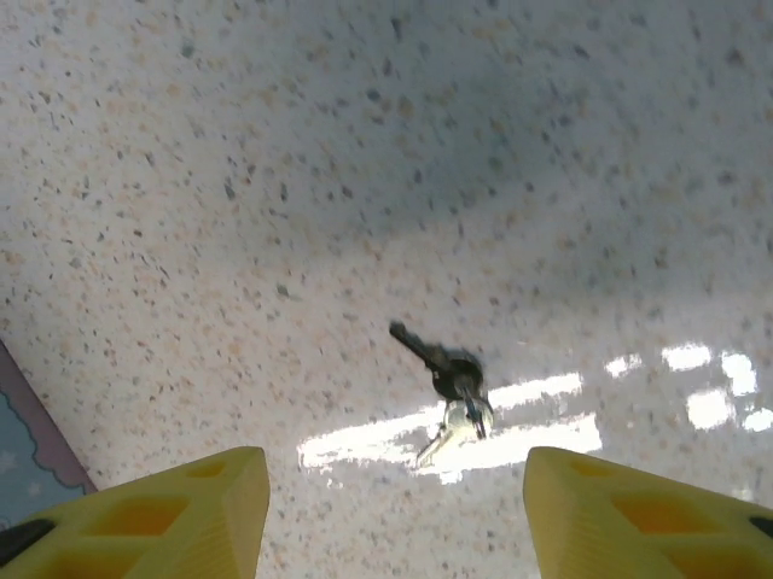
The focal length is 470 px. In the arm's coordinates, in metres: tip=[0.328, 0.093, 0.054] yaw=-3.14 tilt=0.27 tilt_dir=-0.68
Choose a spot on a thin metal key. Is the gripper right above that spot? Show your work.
Thin metal key: at (457, 428)
Spot straight below the gripper: (427, 371)
Error right in the image ≈ 0.009 m
Error up in the image ≈ -0.018 m
Image right, in the arm's axes = (cos(yaw), sin(yaw)) = (cos(-3.14), sin(-3.14)) = (-1.000, -0.002)
Image up, in the arm's axes = (-sin(yaw), cos(yaw)) = (0.002, -1.000)
Move = error right · image right + error up · image up = 0.009 · (-1.000, -0.002) + (-0.018) · (0.002, -1.000) = (-0.009, 0.018) m
Target = tip + move = (0.328, 0.093) + (-0.009, 0.018) = (0.319, 0.111) m
Distance to move = √((-0.009)² + 0.018²) = 0.02012 m
Lined up (within 0.02 m)? 0.02012 ≥ 0.02, so no
